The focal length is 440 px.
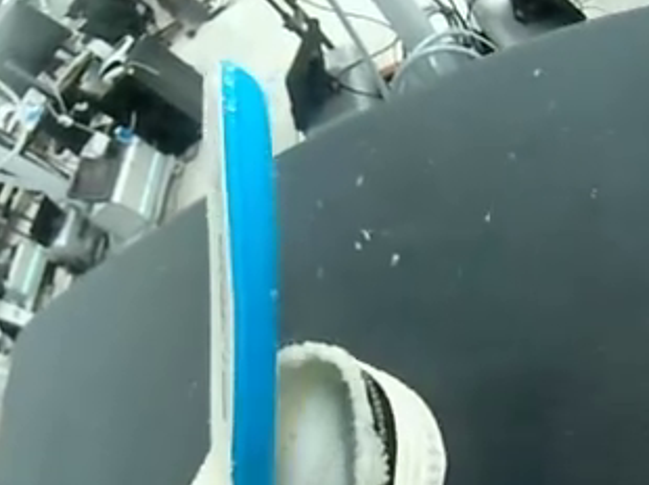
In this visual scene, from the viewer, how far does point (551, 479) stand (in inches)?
4.91

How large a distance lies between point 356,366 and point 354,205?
4.75 inches

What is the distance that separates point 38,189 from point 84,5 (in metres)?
2.218

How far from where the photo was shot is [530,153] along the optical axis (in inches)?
7.75

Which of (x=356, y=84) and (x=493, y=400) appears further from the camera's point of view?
(x=356, y=84)

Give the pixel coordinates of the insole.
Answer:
[243, 329]

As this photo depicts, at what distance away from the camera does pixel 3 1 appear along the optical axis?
3.402 meters

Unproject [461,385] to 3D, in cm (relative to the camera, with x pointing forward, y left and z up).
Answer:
(16.3, -5.6, -5.4)

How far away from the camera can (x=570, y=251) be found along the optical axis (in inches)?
6.45

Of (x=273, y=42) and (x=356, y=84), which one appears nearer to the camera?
(x=356, y=84)

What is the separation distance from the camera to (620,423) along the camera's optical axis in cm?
12.1

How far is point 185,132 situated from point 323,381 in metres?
2.170

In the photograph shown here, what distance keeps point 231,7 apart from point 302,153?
3508mm

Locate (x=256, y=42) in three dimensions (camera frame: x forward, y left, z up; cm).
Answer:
(241.8, 34.8, 120.0)

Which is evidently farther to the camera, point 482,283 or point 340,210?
point 340,210

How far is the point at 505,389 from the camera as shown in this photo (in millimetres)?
152

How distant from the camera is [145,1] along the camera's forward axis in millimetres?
3406

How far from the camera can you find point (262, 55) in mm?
2263
